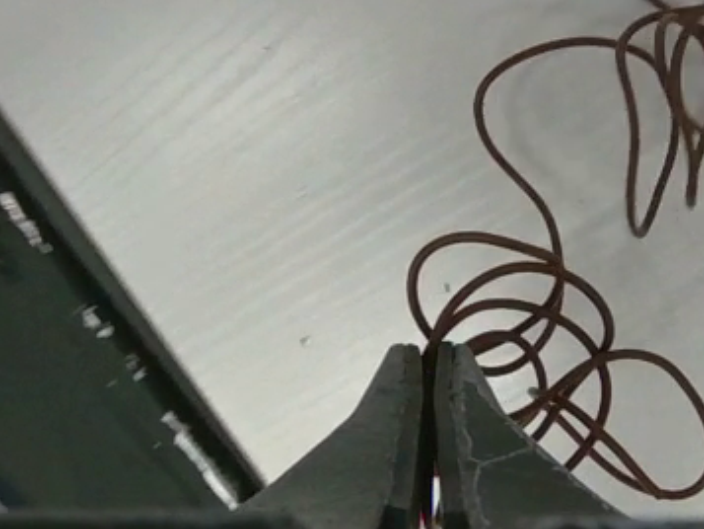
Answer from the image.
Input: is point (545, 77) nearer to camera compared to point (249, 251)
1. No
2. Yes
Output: 2. Yes
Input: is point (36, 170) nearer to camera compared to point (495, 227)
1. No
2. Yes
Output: 1. No
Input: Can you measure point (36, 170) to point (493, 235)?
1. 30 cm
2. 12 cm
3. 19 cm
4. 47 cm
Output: 2. 12 cm
